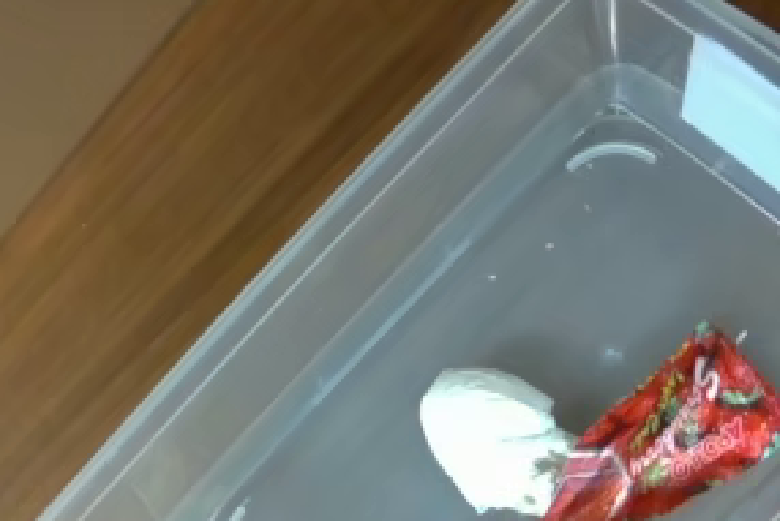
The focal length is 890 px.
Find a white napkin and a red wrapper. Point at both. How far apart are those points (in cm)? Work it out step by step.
White napkin: pixel (489, 443), depth ≈ 35.1 cm
Red wrapper: pixel (650, 459), depth ≈ 35.8 cm
Gap in the image plane ≈ 6.6 cm
Depth gap = 35.8 − 35.1 = 0.7 cm
Distance = √(gap in the image plane² + depth gap²) = √(6.6² + 0.7²) = 6.6 cm
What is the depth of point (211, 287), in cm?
44.4
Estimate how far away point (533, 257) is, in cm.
39.7
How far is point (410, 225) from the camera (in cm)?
36.9
